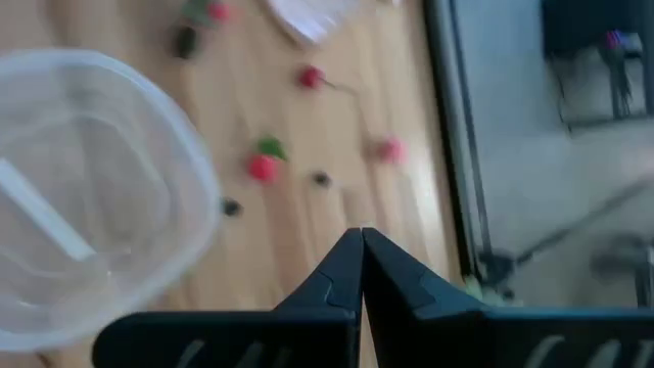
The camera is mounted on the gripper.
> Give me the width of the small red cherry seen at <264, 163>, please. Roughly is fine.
3 centimeters.
